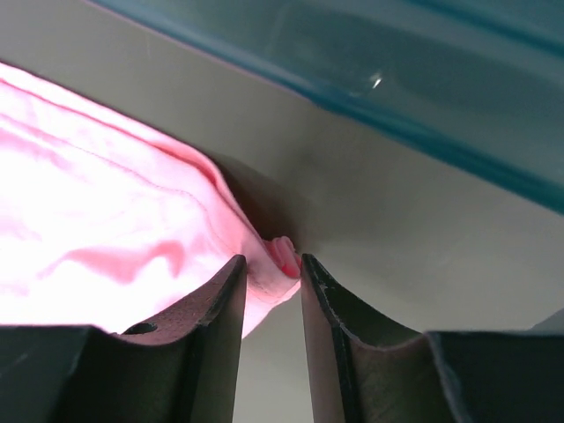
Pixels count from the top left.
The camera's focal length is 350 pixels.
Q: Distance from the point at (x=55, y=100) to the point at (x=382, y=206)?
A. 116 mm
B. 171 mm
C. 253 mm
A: B
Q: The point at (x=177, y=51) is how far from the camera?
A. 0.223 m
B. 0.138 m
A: B
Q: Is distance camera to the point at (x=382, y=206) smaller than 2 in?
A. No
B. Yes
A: A
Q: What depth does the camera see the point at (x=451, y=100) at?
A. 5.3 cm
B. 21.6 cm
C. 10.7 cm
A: C
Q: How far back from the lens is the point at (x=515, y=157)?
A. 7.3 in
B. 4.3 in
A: B
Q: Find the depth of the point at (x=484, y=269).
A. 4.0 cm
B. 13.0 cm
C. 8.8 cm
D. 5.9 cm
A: B
